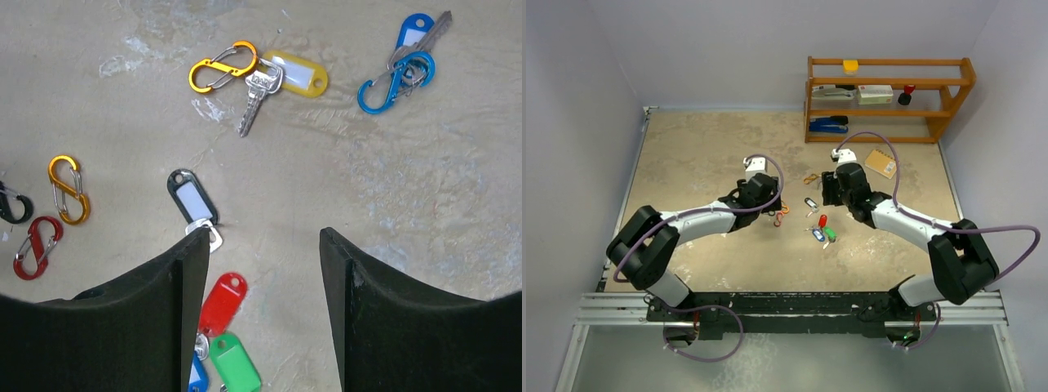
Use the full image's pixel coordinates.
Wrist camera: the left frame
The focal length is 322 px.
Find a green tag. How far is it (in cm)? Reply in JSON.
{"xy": [234, 359], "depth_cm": 22.0}
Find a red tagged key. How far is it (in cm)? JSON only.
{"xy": [222, 304], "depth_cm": 22.2}
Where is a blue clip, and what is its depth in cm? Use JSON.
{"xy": [397, 78], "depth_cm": 20.5}
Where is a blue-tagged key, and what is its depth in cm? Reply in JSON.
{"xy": [414, 34], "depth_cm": 20.9}
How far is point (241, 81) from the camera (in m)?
0.22
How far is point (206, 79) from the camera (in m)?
0.22
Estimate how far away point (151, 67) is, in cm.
22.8
